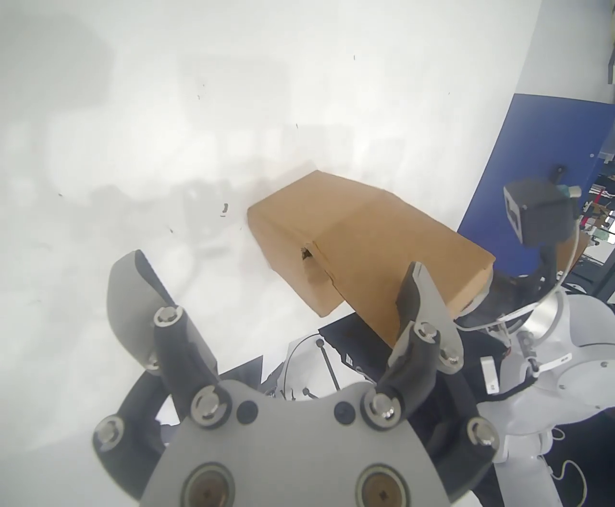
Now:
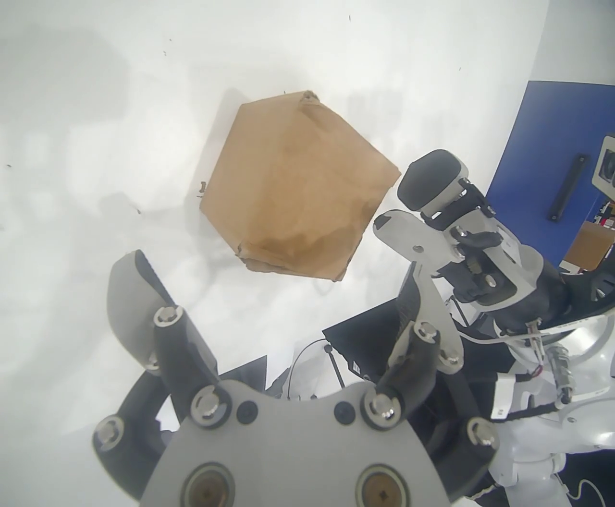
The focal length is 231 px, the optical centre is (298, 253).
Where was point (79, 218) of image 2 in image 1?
[110, 237]
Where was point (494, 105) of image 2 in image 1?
[479, 122]
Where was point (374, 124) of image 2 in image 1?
[367, 146]
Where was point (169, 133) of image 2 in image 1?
[190, 163]
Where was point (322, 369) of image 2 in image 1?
[313, 363]
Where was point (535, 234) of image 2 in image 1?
[515, 238]
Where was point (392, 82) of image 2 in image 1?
[384, 109]
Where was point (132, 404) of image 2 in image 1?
on the gripper
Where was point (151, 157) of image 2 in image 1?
[174, 183]
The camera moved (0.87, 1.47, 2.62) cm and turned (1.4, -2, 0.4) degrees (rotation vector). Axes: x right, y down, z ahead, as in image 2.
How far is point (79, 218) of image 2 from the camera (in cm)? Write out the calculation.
Same point in image 1: (110, 237)
Lens distortion: too large to triangulate
Depth ≈ 13.2 cm
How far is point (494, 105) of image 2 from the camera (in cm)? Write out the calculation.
Same point in image 1: (479, 122)
Lens distortion: too large to triangulate
Depth ≈ 31.8 cm
